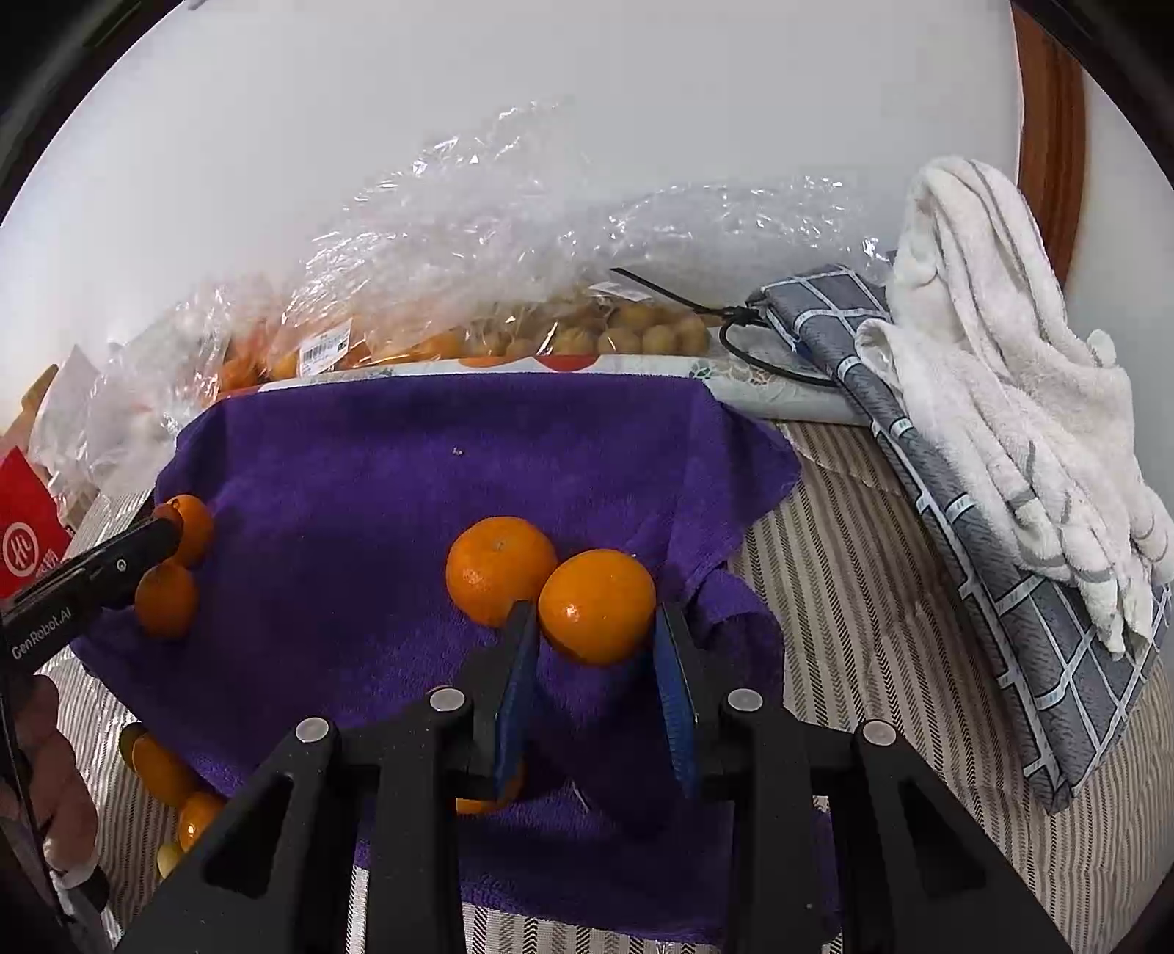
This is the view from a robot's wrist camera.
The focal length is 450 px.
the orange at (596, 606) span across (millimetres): 30
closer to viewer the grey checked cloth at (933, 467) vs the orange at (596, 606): orange
